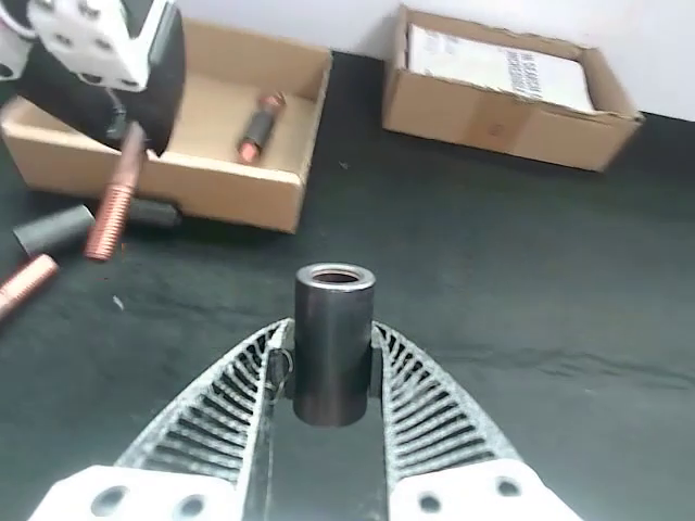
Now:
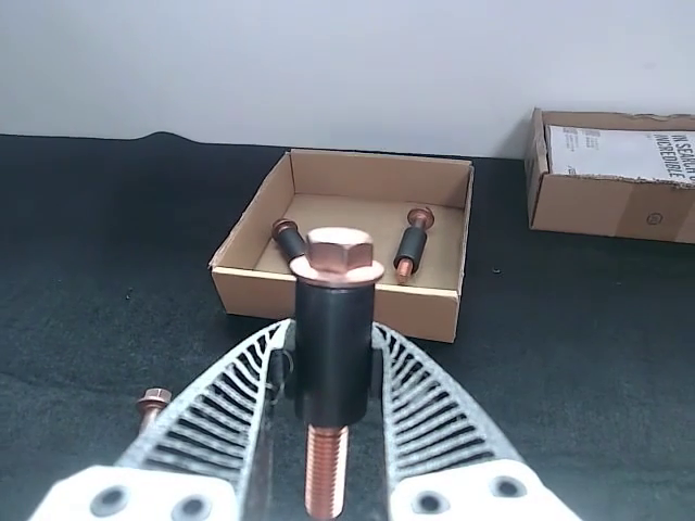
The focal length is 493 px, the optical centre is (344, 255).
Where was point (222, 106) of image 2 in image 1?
out of view
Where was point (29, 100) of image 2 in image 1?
out of view
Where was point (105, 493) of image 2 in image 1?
on the gripper
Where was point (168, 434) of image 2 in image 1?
on the gripper
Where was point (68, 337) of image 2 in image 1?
out of view
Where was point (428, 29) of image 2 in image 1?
out of view
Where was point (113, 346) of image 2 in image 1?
out of view
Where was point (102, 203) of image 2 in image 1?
out of view
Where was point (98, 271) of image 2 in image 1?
out of view
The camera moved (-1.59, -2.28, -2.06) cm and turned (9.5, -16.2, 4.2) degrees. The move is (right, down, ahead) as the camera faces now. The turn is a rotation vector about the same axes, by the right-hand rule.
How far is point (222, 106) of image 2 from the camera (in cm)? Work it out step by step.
Match in image 1: out of view, so can't triangulate
Estimated depth ≈ 57.4 cm
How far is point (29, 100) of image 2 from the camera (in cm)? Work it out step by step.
Match in image 1: out of view, so can't triangulate
Estimated depth ≈ 62.7 cm
